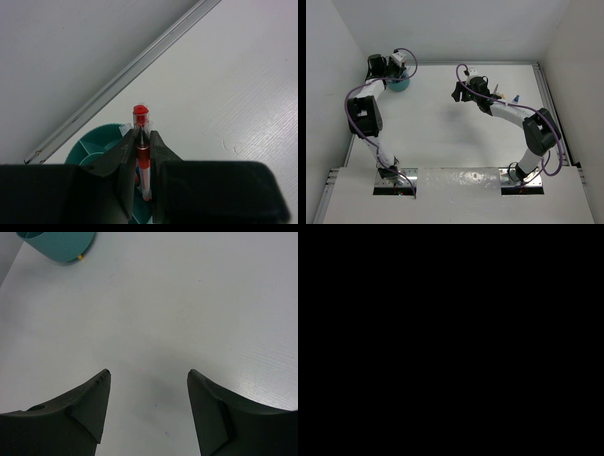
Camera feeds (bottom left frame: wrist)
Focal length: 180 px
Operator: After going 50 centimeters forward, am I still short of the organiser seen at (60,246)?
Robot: No
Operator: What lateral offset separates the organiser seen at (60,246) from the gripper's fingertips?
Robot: 17.8 centimeters to the left, more or less.
